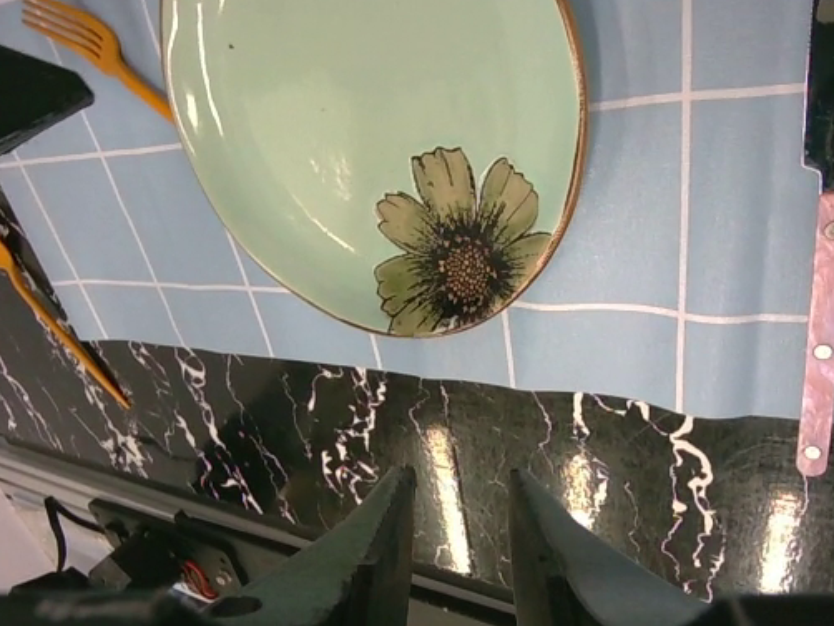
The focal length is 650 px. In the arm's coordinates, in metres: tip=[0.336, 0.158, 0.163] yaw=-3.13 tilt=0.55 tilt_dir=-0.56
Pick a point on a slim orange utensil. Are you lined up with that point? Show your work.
Slim orange utensil: pixel (63, 22)
Where the gripper would land: (636, 255)
Error right in the image ≈ -0.300 m
Error up in the image ≈ 0.078 m
Image right, in the arm's axes = (cos(yaw), sin(yaw)) = (cos(-3.13), sin(-3.13)) = (-1.000, -0.012)
Image up, in the arm's axes = (-sin(yaw), cos(yaw)) = (0.012, -1.000)
Move = error right · image right + error up · image up = -0.300 · (-1.000, -0.012) + 0.078 · (0.012, -1.000) = (0.301, -0.074) m
Target = tip + move = (0.336, 0.158) + (0.301, -0.074) = (0.637, 0.084) m
Length of the move = √(0.301² + (-0.074)²) = 0.310 m
Lined up (within 0.02 m)? 0.310 ≥ 0.02, so no
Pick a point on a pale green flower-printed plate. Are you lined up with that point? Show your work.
Pale green flower-printed plate: pixel (384, 141)
Where the gripper would land: (636, 255)
Error right in the image ≈ -0.111 m
Error up in the image ≈ 0.035 m
Image right, in the arm's axes = (cos(yaw), sin(yaw)) = (cos(-3.13), sin(-3.13)) = (-1.000, -0.012)
Image up, in the arm's axes = (-sin(yaw), cos(yaw)) = (0.012, -1.000)
Move = error right · image right + error up · image up = -0.111 · (-1.000, -0.012) + 0.035 · (0.012, -1.000) = (0.111, -0.034) m
Target = tip + move = (0.336, 0.158) + (0.111, -0.034) = (0.447, 0.124) m
Length of the move = √(0.111² + (-0.034)²) = 0.116 m
Lined up (within 0.02 m)? 0.116 ≥ 0.02, so no
